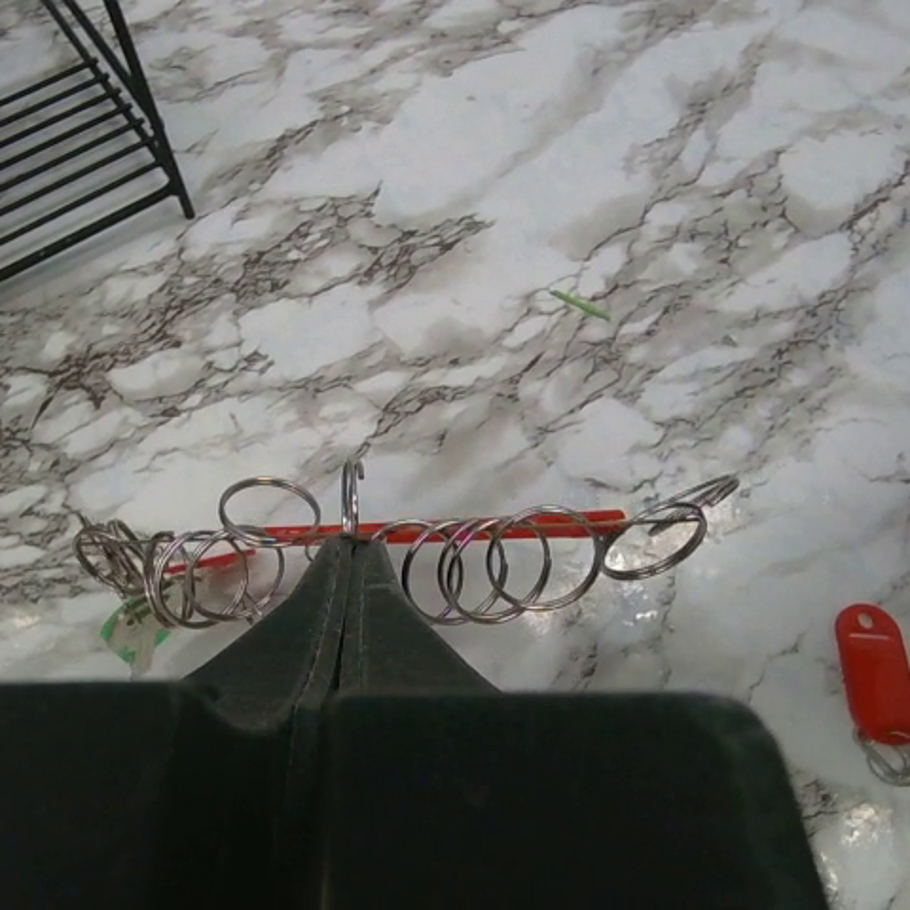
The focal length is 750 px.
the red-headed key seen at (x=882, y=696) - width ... 2 cm.
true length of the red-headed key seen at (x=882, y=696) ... 5 cm.
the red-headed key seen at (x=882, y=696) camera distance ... 25 cm.
